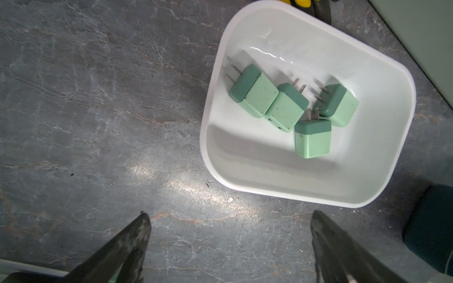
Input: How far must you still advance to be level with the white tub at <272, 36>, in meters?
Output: Approx. 0.141 meters.
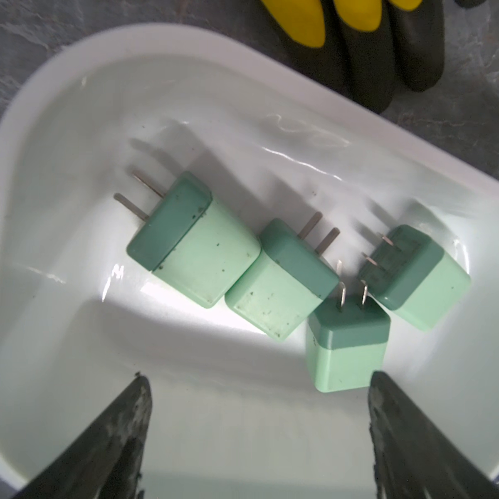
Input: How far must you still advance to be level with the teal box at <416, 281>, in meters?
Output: Approx. 0.059 meters.
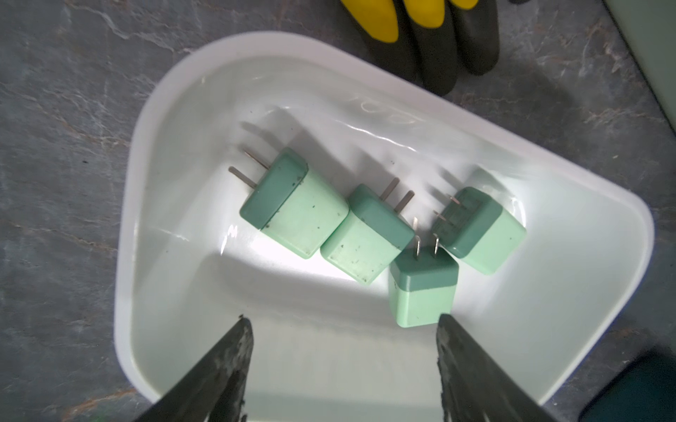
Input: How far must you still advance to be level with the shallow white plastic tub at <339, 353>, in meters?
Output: Approx. 0.042 meters.
